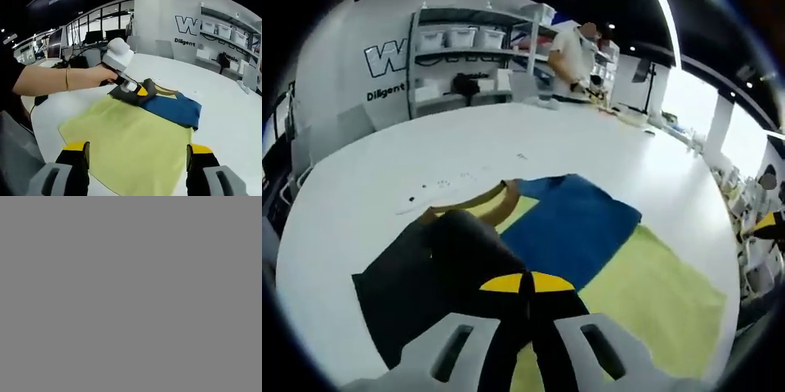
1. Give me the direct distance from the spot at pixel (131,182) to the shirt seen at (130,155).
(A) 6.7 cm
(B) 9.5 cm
A
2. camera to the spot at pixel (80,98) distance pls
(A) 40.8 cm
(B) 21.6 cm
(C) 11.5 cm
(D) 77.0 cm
A
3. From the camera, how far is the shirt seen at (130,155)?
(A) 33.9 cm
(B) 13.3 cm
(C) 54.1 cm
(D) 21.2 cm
D
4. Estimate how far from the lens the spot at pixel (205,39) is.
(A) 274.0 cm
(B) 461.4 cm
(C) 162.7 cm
C
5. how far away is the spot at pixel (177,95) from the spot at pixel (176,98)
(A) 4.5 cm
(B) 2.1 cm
B
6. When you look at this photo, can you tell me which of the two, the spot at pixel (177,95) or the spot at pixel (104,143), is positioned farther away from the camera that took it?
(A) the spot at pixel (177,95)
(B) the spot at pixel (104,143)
A
